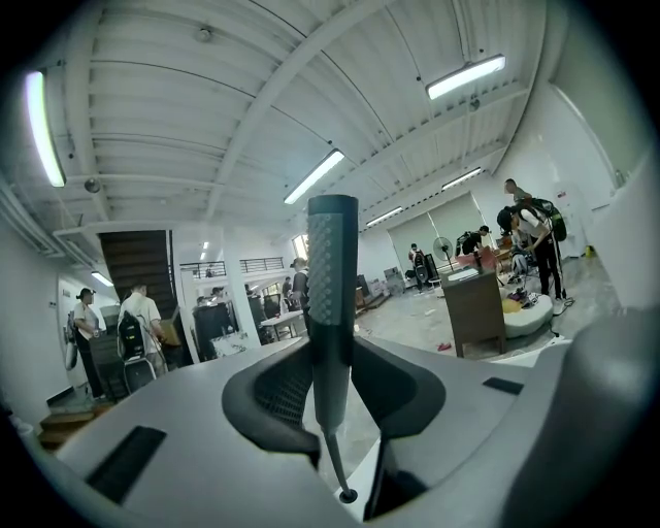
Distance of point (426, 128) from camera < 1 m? nope
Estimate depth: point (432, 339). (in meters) 2.40 m
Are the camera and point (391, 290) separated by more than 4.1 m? yep
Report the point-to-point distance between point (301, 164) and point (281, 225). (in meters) 2.45 m
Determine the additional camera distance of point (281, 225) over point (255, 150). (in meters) 2.77 m
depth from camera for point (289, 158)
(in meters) 2.78 m
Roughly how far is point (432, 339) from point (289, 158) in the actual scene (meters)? 4.49 m
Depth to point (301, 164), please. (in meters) 3.07 m
